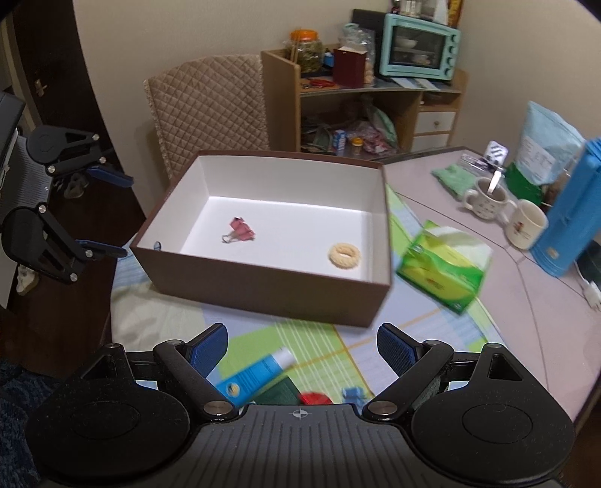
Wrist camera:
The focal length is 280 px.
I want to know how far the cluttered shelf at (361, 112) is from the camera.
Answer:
1261 millimetres.
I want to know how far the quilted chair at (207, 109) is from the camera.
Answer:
871 millimetres.
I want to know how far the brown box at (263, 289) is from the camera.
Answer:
346 millimetres.
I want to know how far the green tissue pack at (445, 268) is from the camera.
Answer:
374 millimetres.
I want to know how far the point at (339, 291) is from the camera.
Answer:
319 millimetres.
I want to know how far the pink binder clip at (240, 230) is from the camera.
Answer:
469 millimetres.
